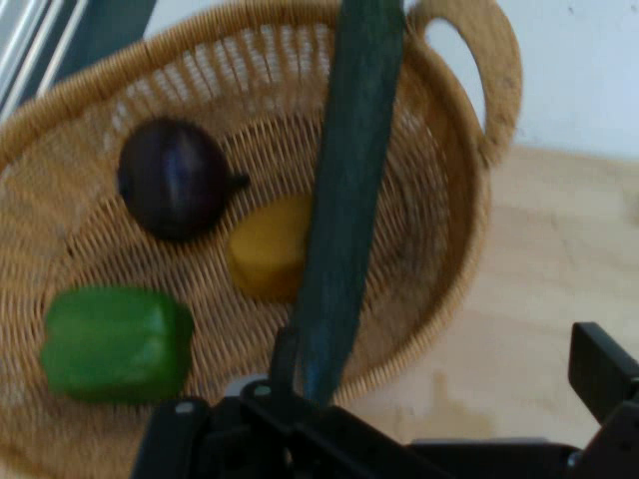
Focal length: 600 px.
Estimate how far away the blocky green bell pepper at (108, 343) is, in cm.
35.2
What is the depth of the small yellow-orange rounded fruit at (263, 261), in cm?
38.6
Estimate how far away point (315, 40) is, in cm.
41.0
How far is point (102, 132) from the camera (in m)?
0.437
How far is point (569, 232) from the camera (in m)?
0.392
